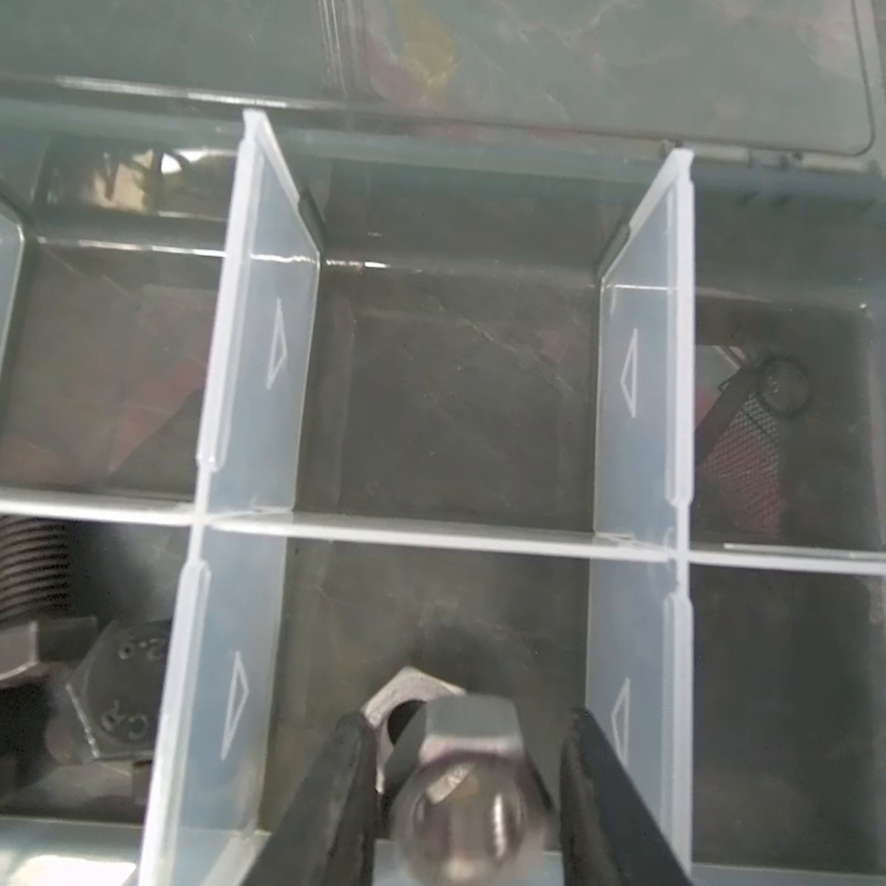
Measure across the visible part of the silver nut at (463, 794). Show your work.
Real size ≈ 2.1 cm
Opposite edges: (388, 823), (533, 768)
Size in pixels = √((533 − 388)² + (823 − 768)²) = 155 px
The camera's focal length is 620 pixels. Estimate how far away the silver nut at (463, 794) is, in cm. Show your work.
Distance = focal length × real size ÷ size in pixels = 620 × 2.1 ÷ 155 = 8.4 cm
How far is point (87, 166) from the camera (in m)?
0.128
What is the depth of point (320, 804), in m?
0.079
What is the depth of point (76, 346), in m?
0.151
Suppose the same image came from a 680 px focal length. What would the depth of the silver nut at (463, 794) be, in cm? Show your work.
Distance = focal length × real size ÷ size in pixels = 680 × 2.1 ÷ 155 = 9.2 cm
